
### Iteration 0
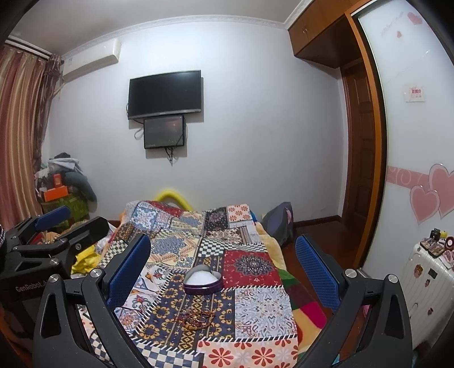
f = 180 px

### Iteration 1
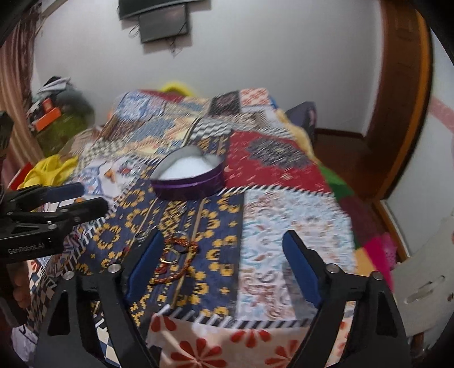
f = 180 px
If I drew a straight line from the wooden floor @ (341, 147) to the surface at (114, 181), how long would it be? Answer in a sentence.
Measured in 3D, the distance from the wooden floor @ (341, 147) to the surface at (114, 181) is 6.2 ft.
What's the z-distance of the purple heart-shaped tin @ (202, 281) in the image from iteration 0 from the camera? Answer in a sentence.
From the lens, the purple heart-shaped tin @ (202, 281) in the image from iteration 0 is about 1.3 ft away.
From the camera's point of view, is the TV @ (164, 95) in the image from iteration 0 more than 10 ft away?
no
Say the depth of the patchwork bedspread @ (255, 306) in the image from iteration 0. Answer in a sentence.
In camera coordinates, the patchwork bedspread @ (255, 306) in the image from iteration 0 has a depth of 1.0 ft.
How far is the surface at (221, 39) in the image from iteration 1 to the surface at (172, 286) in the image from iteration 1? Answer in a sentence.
The distance from the surface at (221, 39) in the image from iteration 1 to the surface at (172, 286) in the image from iteration 1 is 5.0 ft.
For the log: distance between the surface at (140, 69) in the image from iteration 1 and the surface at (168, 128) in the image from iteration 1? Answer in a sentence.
The distance separating the surface at (140, 69) in the image from iteration 1 and the surface at (168, 128) in the image from iteration 1 is roughly 4.2 ft.
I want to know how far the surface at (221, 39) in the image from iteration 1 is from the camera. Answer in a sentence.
Along the camera's viewing axis, the surface at (221, 39) in the image from iteration 1 is 3.3 ft out.
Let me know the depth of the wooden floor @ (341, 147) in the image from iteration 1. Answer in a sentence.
Looking through the camera, the wooden floor @ (341, 147) in the image from iteration 1 is about 4.8 ft away.
